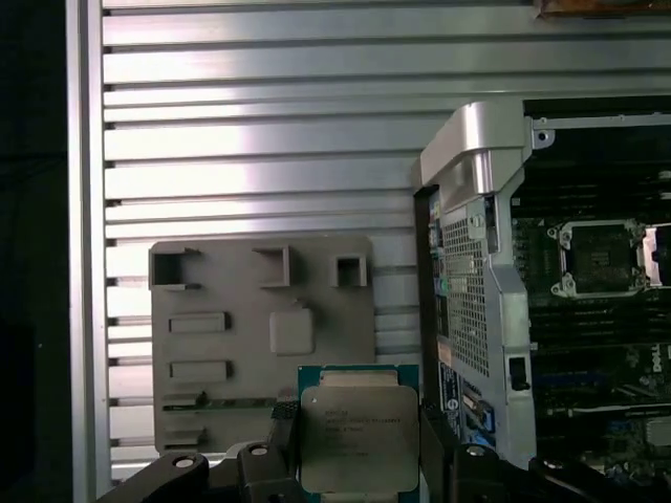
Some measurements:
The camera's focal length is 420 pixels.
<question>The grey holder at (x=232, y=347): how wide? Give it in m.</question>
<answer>0.22 m, roughly.</answer>
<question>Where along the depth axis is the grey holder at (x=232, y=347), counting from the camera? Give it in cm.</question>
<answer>41 cm or so.</answer>
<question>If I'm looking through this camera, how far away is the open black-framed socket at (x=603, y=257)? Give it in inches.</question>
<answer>Close to 16 in.</answer>
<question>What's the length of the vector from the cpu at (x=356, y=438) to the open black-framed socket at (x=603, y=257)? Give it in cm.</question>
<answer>37 cm</answer>
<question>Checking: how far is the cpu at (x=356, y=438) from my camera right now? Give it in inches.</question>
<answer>6 in, roughly.</answer>
